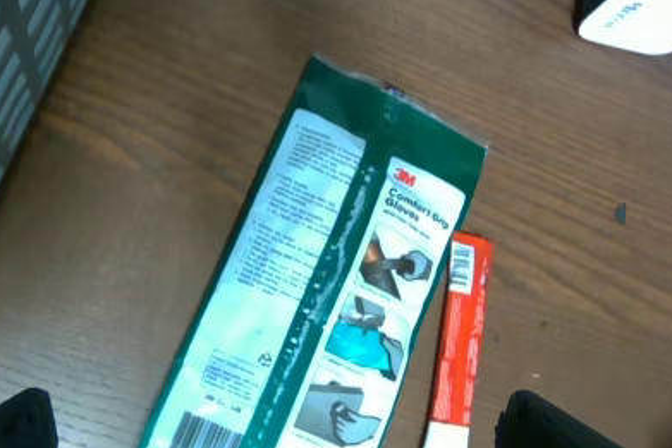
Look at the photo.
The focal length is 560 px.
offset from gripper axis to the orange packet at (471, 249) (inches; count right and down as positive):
(+5.3, +4.2)
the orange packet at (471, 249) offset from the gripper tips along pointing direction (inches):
10.1
